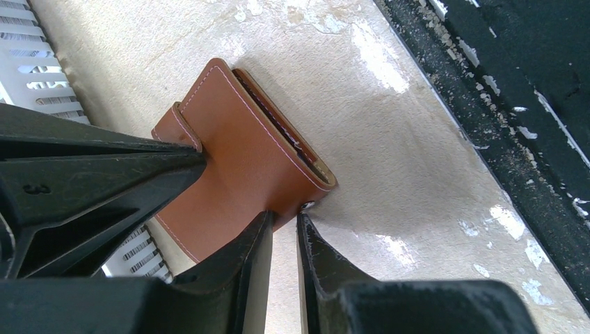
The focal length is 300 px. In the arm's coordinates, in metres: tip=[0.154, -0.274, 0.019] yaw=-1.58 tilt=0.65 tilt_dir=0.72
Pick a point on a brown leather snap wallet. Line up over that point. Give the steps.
Brown leather snap wallet: at (267, 173)
Going straight down, the gripper lands at: (284, 217)
Offset right in the picture ≈ -0.007 m
Offset up in the picture ≈ 0.023 m
Picture right, in the arm's axes = (cos(yaw), sin(yaw)) = (cos(-1.58), sin(-1.58)) = (-0.009, -1.000)
Picture up, in the arm's axes = (-sin(yaw), cos(yaw)) = (1.000, -0.009)
Move = offset right × picture right + offset up × picture up = -0.007 × (-0.009, -1.000) + 0.023 × (1.000, -0.009) = (0.023, 0.007) m
Target = tip + move = (0.154, -0.274) + (0.023, 0.007) = (0.177, -0.267) m
Length of the move = √(0.023² + 0.007²) = 0.024 m
Lined up before moving (within 0.02 m)? 0.024 ≥ 0.02, so no
